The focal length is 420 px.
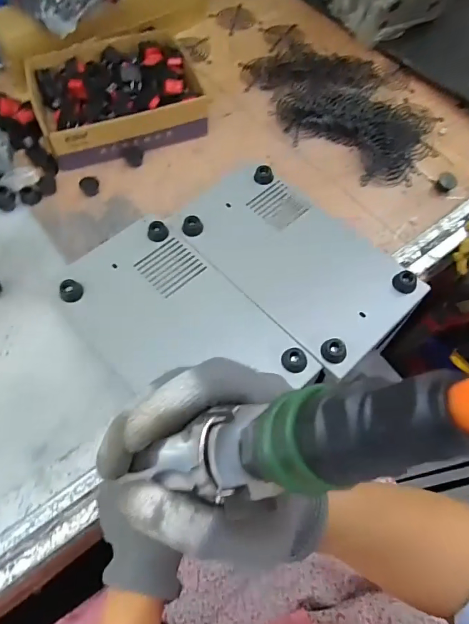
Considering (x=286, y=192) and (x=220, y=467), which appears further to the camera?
(x=286, y=192)

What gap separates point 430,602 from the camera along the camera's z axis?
0.273 metres

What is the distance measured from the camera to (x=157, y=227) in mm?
493

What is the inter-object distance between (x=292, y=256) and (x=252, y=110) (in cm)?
26.1

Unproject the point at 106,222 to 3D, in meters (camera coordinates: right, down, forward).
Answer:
(-0.158, -0.110, 0.524)

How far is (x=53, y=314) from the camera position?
1.506 feet

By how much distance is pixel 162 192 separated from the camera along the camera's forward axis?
54.8 cm

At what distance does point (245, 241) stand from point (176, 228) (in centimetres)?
8.2

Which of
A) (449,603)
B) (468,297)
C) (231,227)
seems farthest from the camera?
(468,297)

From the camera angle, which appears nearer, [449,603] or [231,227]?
[449,603]

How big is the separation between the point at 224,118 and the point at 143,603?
579 millimetres

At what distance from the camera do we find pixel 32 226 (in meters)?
0.519

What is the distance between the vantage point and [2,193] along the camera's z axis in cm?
50.9

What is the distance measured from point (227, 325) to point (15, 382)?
0.223 metres

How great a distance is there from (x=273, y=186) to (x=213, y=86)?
22.5cm

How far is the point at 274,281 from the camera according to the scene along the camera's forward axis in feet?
1.562

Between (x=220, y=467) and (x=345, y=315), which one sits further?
(x=345, y=315)

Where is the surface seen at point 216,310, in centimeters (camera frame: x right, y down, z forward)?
(-2.0, -0.1, 45.5)

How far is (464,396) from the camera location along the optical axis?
2.457ft

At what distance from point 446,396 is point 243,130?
567mm

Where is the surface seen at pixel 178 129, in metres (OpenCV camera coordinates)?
(-0.075, -0.244, 0.569)

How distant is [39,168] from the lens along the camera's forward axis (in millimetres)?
540

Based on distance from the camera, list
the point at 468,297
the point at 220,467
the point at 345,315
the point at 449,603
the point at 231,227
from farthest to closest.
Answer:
1. the point at 468,297
2. the point at 231,227
3. the point at 345,315
4. the point at 449,603
5. the point at 220,467
